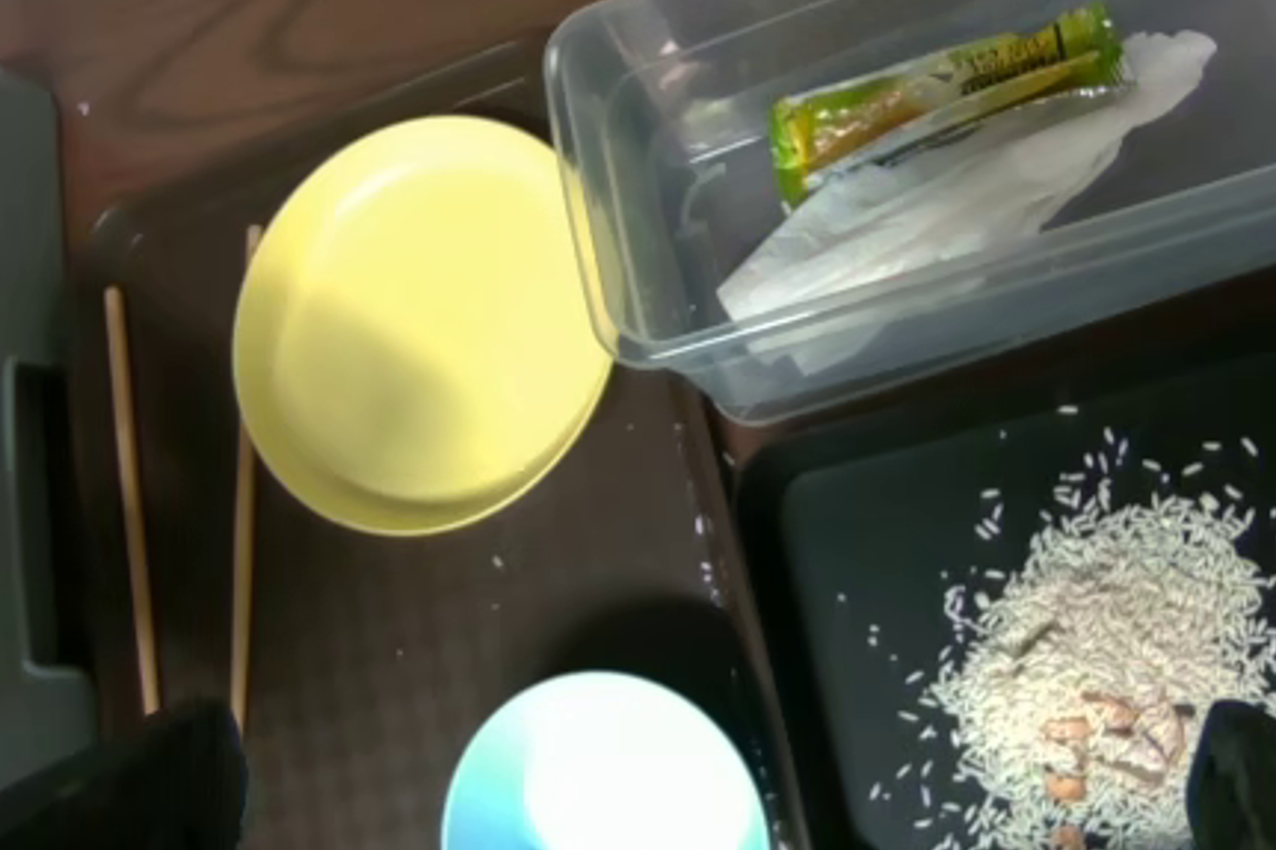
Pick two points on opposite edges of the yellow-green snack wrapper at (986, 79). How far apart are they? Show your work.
True size ≈ 13.2 cm
Edge pixels: (775, 157), (1114, 33)
Size in pixels = √((1114 − 775)² + (157 − 33)²) = 361 px
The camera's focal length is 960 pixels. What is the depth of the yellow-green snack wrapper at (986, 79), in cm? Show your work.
Depth = focal length × true size ÷ size in pixels = 960 × 13.2 ÷ 361 = 35.1 cm
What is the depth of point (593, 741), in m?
0.370
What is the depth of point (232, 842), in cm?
9.7
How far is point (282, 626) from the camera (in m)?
0.426
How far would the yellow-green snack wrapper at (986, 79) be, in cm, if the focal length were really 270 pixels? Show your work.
Depth = focal length × true size ÷ size in pixels = 270 × 13.2 ÷ 361 = 9.9 cm
